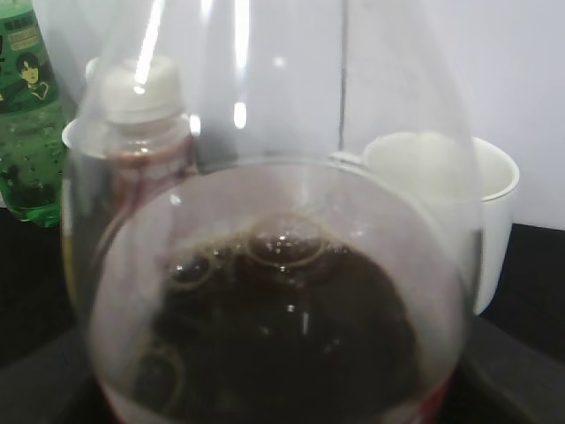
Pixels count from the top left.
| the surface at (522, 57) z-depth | 29.3 centimetres |
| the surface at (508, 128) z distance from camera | 31.8 centimetres |
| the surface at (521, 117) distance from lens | 31.1 centimetres |
